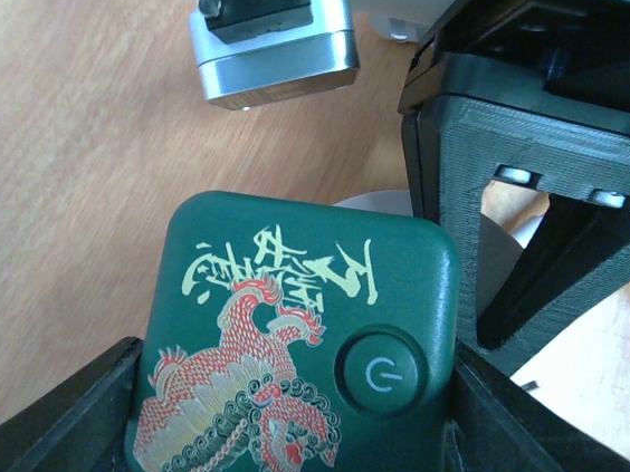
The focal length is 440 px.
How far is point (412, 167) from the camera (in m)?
0.13
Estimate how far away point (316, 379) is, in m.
0.08
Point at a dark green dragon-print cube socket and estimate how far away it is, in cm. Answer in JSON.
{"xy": [297, 357], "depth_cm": 7.8}
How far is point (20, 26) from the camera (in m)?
0.19
